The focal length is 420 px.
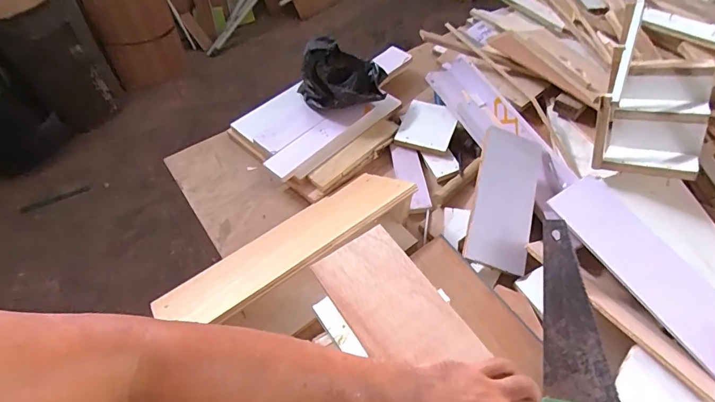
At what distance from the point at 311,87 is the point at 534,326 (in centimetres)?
69.8

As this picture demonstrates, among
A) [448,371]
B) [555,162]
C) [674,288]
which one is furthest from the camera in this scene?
[555,162]

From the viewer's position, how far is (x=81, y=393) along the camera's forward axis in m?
0.257

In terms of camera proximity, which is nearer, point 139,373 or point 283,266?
point 139,373

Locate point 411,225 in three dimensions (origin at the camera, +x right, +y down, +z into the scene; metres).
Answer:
(0.112, 0.051, 0.874)

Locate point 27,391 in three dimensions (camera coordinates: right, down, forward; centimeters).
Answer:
(-18.4, 10.6, 23.6)

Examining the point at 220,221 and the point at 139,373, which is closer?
the point at 139,373

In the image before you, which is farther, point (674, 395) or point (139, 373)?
point (674, 395)

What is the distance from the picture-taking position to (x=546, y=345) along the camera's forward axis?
686mm

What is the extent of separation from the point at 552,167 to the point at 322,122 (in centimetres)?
51.7

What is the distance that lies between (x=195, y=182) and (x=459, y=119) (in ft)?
2.048

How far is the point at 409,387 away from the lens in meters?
0.384

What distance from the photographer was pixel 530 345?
2.285 ft

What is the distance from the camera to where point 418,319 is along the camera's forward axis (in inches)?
18.90

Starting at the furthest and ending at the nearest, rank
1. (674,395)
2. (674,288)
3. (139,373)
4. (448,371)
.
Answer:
(674,288), (674,395), (448,371), (139,373)

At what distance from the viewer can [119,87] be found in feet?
7.478

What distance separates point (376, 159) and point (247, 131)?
1.036 ft

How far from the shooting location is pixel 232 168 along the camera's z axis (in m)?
0.982

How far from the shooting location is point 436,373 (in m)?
0.414

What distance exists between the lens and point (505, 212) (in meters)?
0.826

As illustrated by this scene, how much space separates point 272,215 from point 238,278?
0.634 ft

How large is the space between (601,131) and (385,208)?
0.436m

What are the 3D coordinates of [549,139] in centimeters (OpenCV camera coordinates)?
(44.4, -14.2, 98.0)
